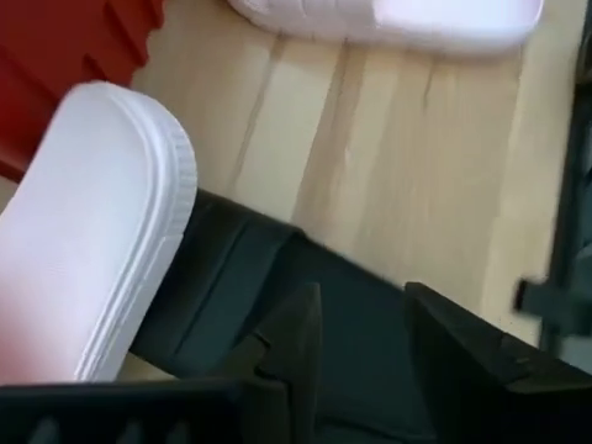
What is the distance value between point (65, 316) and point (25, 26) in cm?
13.2

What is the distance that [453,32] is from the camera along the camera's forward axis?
10.82 inches

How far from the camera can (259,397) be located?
0.150ft

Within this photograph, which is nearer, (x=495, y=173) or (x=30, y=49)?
(x=30, y=49)

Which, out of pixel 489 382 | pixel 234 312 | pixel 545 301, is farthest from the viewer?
pixel 545 301

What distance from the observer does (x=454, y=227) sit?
268 millimetres

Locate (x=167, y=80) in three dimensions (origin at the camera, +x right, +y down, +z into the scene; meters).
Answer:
(-0.089, -0.098, 0.285)

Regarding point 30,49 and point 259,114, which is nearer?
point 30,49

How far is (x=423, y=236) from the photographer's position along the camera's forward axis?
0.266 m

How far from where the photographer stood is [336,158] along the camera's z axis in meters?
0.277

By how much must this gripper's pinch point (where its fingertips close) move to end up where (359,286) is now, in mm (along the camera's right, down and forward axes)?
(19, 18, 125)

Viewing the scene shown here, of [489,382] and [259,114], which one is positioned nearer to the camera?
[489,382]

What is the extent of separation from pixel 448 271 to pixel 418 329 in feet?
0.604

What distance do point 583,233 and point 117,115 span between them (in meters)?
0.307

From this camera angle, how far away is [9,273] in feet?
0.628

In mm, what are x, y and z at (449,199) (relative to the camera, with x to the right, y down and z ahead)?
(108, -16, 272)

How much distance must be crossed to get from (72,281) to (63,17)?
0.437ft

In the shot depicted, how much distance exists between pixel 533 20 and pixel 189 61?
0.822 feet

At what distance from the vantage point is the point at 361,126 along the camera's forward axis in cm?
28.3

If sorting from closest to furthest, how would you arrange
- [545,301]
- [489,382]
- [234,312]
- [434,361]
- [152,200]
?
[489,382]
[434,361]
[152,200]
[234,312]
[545,301]

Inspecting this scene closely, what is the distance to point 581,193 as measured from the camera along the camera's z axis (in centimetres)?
27.4

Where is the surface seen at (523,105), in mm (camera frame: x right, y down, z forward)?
(171, -88, 287)

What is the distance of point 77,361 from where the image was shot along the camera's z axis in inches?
6.96

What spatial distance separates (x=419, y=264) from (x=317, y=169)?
9.5 centimetres

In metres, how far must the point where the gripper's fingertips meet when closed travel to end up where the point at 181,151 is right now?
0.106

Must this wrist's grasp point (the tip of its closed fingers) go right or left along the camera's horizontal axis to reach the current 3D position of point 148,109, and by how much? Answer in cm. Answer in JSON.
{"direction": "left", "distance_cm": 8.0}

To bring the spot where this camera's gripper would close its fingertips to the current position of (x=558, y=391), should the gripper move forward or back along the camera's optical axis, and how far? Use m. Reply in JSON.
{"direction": "back", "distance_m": 0.064}
